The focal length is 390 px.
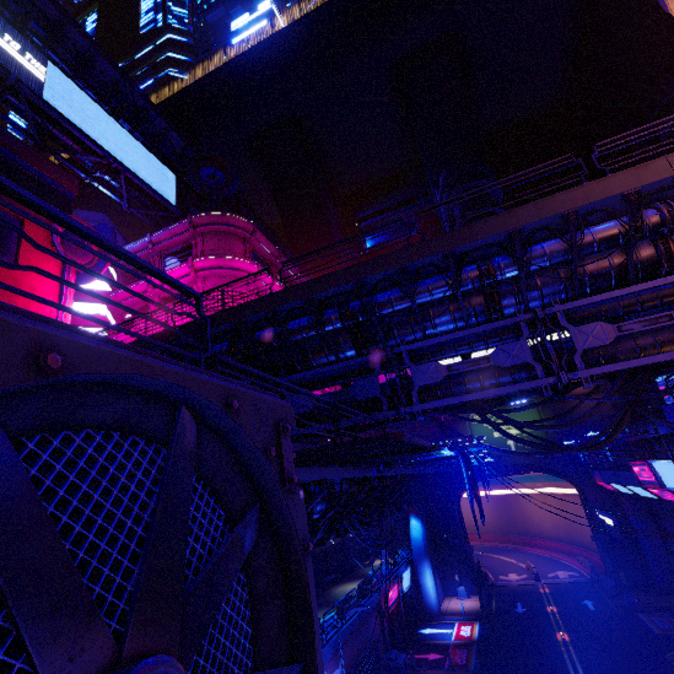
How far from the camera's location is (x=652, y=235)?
12256 mm

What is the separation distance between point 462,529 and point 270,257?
3742 cm

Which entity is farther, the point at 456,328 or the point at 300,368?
the point at 300,368

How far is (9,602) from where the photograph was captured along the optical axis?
5.52ft

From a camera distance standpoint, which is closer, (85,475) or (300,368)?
(85,475)

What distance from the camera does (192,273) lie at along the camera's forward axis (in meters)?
33.4

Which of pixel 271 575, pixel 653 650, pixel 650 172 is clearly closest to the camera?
pixel 271 575

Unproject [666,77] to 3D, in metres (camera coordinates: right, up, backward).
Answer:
(38.35, 30.33, -49.18)

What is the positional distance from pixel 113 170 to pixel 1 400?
38.5 metres

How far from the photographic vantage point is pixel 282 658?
348cm

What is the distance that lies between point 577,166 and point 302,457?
77236mm

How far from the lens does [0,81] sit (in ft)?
81.8

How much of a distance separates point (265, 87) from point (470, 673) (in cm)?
7151

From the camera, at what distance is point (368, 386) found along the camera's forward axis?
14436 mm

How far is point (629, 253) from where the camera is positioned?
11685mm

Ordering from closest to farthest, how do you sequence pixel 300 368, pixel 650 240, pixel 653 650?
pixel 650 240, pixel 300 368, pixel 653 650

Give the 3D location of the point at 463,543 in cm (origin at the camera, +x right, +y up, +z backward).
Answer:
(1373, -2269, -4361)

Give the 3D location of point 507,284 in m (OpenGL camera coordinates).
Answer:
(5.82, 1.81, -13.96)

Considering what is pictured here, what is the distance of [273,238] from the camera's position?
5597 cm

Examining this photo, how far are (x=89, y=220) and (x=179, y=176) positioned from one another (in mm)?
10329

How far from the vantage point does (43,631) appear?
1.79 m

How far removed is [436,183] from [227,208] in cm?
3301

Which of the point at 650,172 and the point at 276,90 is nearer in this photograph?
the point at 650,172
